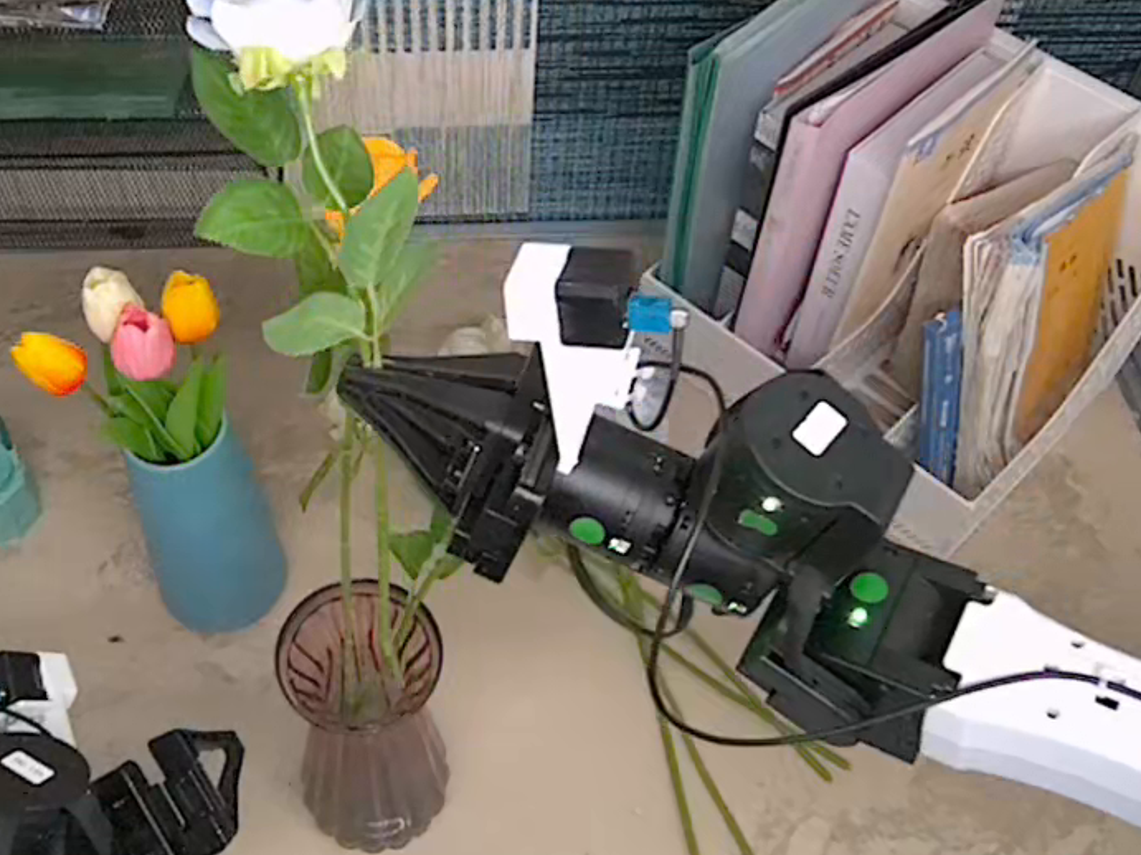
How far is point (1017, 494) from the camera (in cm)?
104.2
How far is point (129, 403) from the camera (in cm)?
77.1
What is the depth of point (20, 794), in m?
0.546
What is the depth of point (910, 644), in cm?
51.4
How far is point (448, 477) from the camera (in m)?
0.554
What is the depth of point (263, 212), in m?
0.501
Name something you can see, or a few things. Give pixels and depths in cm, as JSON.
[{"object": "orange red tulip", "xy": [58, 365], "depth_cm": 74.3}, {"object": "blue cylindrical vase", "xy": [202, 505], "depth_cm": 81.3}, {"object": "pink book", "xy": [795, 225], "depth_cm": 93.4}, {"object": "green folder", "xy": [700, 220], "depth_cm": 101.0}]
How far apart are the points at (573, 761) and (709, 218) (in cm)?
43.2
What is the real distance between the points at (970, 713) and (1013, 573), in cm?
55.8
